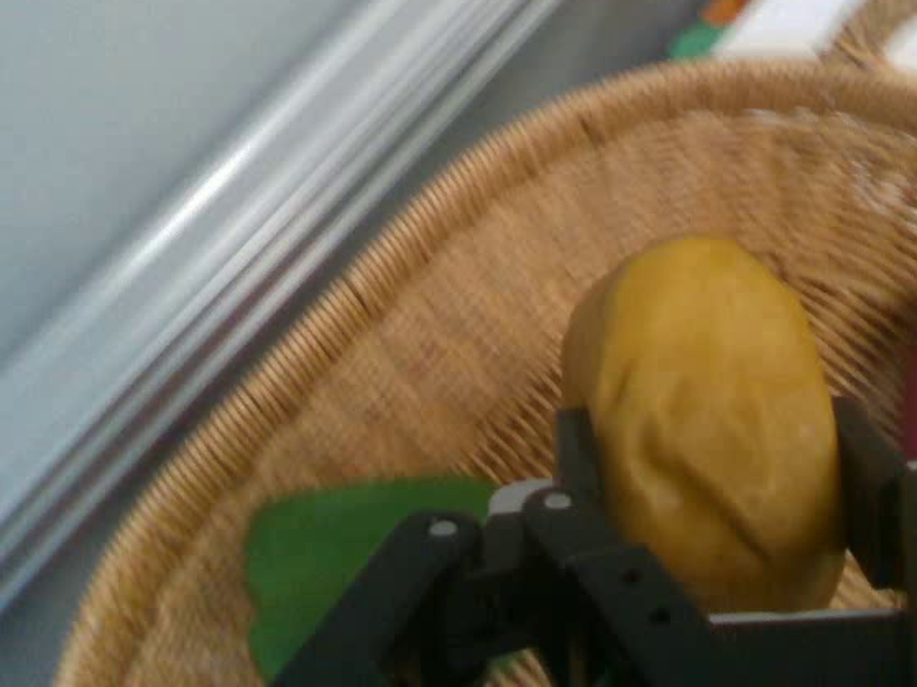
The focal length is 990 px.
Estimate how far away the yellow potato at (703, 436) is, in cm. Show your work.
Actual span ~ 3.9 cm
Edges: (605, 467), (828, 398)
Span in pixels = sqrt((828 - 605)**2 + (467 - 398)**2) = 233 px
Distance from the camera = focal length * actual span / span in pixels = 990 * 3.9 / 233 = 16.6 cm
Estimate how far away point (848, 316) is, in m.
0.346
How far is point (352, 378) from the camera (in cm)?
33.0
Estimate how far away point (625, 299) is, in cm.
18.1
